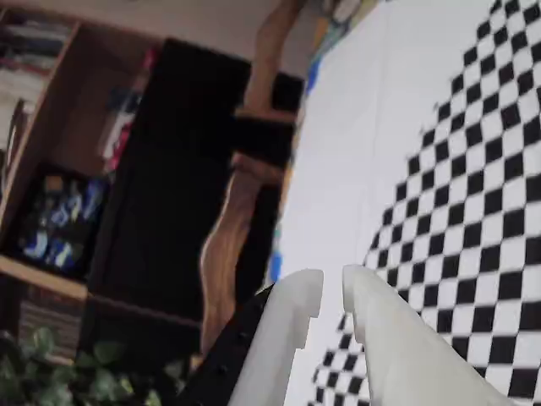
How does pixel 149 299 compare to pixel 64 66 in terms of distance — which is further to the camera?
pixel 64 66

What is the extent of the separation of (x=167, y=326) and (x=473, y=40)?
0.96m

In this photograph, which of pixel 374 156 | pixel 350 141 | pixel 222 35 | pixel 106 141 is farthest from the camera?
pixel 106 141

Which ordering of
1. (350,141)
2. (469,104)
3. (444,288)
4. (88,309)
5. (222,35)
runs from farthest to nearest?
(222,35)
(88,309)
(350,141)
(469,104)
(444,288)

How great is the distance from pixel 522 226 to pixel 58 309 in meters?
1.18

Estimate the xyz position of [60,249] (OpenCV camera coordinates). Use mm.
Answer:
(-661, 134, 1092)

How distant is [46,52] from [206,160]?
660 millimetres

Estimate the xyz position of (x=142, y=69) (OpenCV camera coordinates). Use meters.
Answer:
(-0.526, -0.424, 1.379)

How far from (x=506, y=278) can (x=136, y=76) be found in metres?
1.45

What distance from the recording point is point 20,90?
1134 mm

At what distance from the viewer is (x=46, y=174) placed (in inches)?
48.42

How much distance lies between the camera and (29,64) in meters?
1.15

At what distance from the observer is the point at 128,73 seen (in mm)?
1420

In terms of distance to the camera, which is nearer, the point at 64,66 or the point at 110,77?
the point at 64,66

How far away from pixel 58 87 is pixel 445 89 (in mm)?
1168

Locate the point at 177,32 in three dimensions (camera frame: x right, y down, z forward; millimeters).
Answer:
(-366, -483, 1217)

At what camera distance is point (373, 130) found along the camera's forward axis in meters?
0.48

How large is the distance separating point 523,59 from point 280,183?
519mm

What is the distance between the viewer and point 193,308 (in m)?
1.08

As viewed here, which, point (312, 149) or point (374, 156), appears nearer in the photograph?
point (374, 156)

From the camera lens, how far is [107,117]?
1379 mm

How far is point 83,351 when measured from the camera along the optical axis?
0.95m

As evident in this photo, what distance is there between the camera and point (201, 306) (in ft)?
3.57
